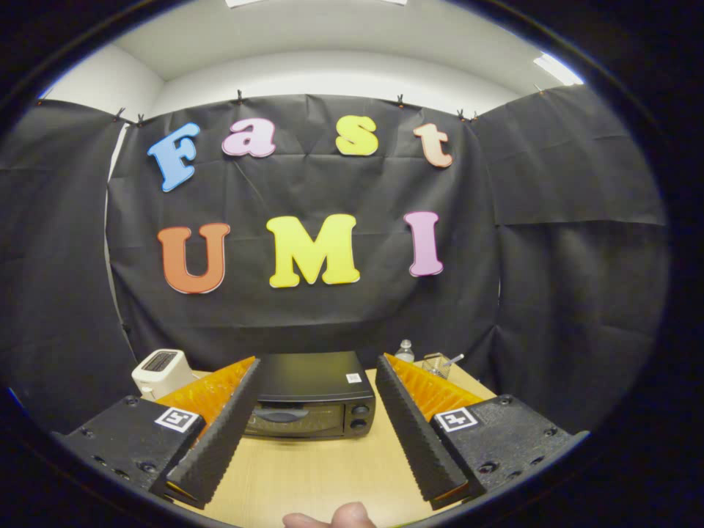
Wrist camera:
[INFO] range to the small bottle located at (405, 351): 0.70 meters.
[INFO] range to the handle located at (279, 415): 0.35 meters.
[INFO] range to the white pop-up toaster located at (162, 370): 0.42 meters.
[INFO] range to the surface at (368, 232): 0.90 meters.
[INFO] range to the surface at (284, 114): 0.81 meters.
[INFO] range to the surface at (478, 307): 0.98 meters.
